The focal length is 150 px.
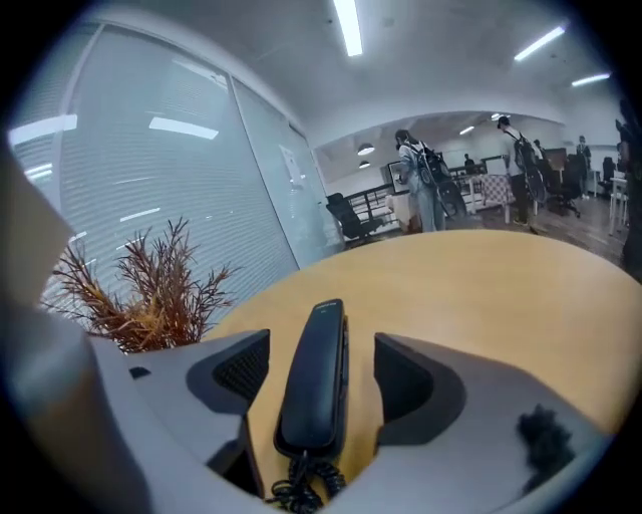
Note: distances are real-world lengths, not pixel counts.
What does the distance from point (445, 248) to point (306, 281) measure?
0.43m

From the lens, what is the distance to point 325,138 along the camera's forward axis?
2488mm

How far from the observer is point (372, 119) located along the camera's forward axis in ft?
7.33

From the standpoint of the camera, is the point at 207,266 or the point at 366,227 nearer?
the point at 207,266

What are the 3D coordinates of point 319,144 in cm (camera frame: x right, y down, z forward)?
(-7.3, -219.6, 253.1)

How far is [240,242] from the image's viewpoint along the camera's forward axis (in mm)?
725

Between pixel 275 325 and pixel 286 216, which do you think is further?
pixel 286 216

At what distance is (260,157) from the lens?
3.266ft

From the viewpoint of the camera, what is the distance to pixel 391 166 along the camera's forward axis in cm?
189.5

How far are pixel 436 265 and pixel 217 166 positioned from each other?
3.369 feet

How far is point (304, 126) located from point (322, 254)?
2.63 m

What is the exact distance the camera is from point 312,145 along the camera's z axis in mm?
2542

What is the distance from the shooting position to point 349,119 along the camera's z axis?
2318mm

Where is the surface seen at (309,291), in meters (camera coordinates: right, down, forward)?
(-0.037, 0.092, 0.403)

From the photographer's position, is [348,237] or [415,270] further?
[348,237]

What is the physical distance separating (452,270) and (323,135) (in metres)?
3.28

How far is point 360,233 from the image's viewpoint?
8.105ft
